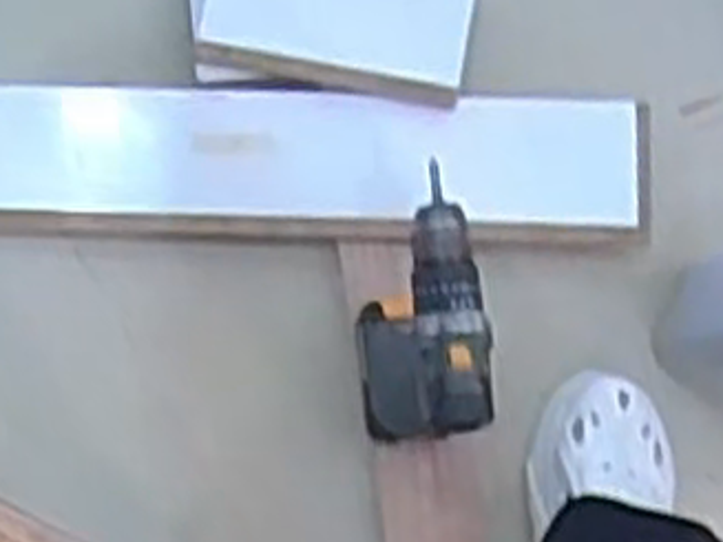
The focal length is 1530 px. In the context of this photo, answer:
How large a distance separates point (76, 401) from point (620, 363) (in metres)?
0.457

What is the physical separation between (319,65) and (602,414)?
0.361 meters

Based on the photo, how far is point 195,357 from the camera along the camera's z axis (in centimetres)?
127.4

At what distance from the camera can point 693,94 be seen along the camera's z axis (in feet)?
4.494

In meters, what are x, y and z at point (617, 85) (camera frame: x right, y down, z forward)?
(0.225, -0.164, 1.369)

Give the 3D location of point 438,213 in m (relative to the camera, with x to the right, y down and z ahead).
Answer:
(0.055, -0.041, 1.097)

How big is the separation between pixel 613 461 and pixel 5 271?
0.519 metres

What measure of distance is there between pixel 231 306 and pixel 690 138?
43.3 cm

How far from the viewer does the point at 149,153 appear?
1.260 metres

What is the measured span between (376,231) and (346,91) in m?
0.117

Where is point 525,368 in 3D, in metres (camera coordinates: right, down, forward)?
(0.135, 0.081, 1.289)

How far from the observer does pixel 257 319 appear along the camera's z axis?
4.167ft

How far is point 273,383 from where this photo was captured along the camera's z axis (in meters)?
1.270

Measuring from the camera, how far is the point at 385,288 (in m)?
1.261

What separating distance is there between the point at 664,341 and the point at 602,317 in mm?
59

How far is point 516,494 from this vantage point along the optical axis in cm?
127.0

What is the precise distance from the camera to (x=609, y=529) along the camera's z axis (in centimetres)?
116.4

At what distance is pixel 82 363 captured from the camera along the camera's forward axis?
126.7 cm
